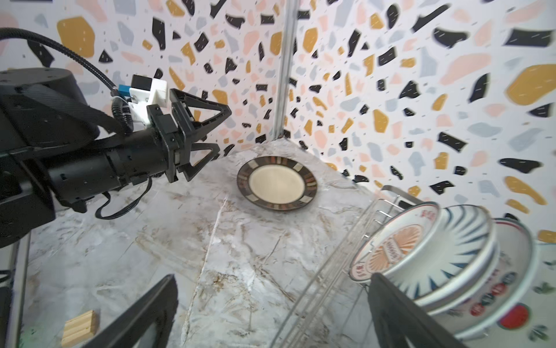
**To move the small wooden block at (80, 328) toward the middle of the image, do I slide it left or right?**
right

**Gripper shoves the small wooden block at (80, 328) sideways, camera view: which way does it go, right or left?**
left

